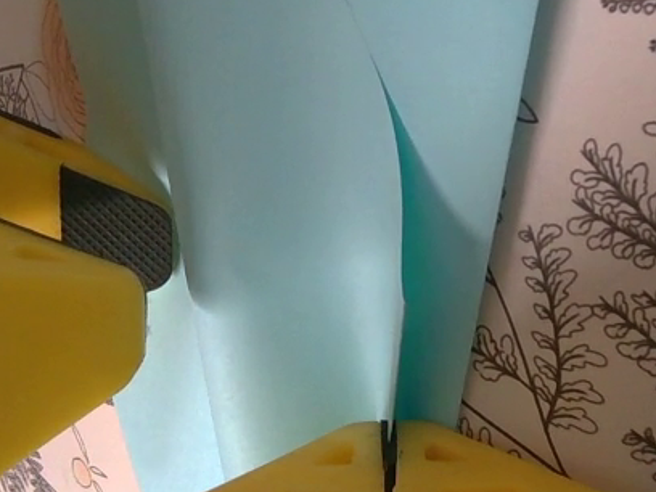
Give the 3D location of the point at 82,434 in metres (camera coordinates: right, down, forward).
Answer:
(-0.060, 0.047, 0.163)

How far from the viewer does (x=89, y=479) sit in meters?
0.17

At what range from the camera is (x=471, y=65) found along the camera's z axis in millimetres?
75

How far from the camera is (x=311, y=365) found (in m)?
0.10

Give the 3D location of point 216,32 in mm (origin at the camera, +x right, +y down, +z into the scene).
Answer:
(-18, -34, 100)

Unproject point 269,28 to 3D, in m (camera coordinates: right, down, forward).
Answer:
(-0.009, -0.032, 0.093)

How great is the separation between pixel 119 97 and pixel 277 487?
0.277 ft

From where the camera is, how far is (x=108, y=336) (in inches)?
3.25

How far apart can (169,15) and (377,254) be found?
55 millimetres

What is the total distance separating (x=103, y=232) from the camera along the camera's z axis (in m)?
0.12

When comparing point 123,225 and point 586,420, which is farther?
point 123,225

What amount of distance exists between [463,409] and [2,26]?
0.14m

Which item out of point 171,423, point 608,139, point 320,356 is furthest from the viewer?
point 171,423

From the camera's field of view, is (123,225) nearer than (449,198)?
No

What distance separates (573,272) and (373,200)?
0.093 feet

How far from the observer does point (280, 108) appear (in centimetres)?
9.5

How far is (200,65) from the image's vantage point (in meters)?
0.10

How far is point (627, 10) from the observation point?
6.4cm

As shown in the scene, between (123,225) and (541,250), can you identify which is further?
(123,225)

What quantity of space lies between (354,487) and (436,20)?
57 mm

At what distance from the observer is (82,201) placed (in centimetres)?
11.7

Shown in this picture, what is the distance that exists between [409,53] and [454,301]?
3.3 centimetres

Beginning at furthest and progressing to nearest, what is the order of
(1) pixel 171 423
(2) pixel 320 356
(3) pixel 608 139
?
(1) pixel 171 423 > (2) pixel 320 356 > (3) pixel 608 139
